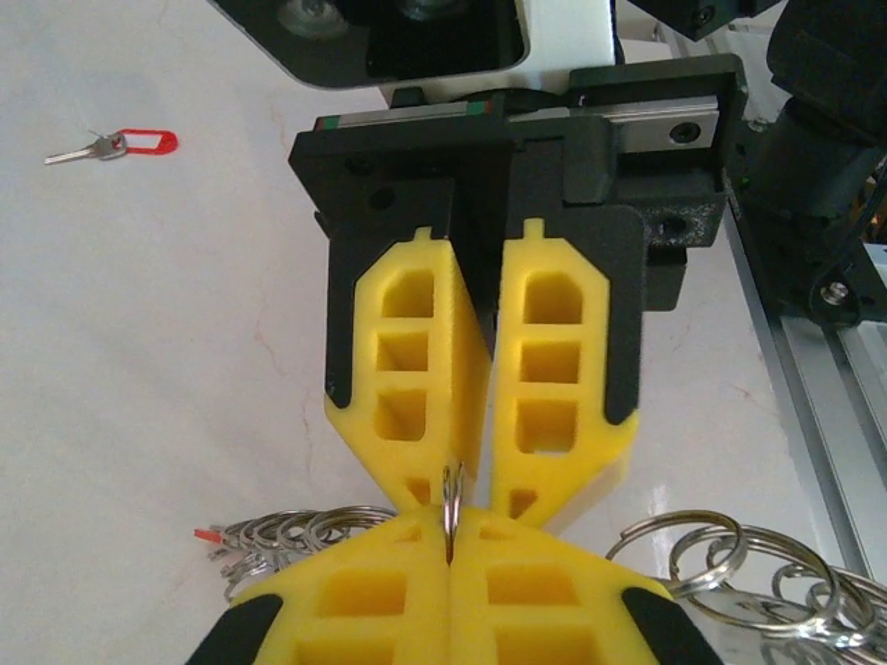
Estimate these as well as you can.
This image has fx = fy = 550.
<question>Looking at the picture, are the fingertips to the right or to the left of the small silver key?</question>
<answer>right</answer>
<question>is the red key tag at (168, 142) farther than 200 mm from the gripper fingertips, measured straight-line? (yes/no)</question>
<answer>yes</answer>
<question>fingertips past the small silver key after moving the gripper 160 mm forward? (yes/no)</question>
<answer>no</answer>
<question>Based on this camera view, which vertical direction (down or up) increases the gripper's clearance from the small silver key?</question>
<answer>down</answer>
